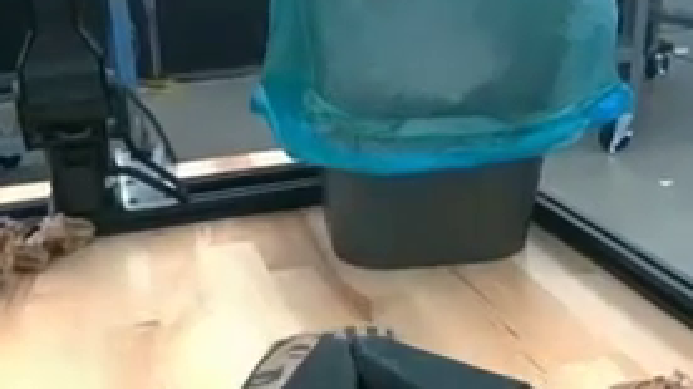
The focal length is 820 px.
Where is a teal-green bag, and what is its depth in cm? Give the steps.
Position in the image: (440, 23)
Edge pixels: (266, 59), (617, 32)
Apparent size = sqrt((617 - 266)**2 + (59 - 32)**2) = 352 px
Actual size ~ 23.8 cm
Distance from the camera = focal length * actual size / apparent size = 820 * 23.8 / 352 = 55.4 cm
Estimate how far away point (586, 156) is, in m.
3.10
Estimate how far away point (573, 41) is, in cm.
53.8
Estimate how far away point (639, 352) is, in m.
0.48
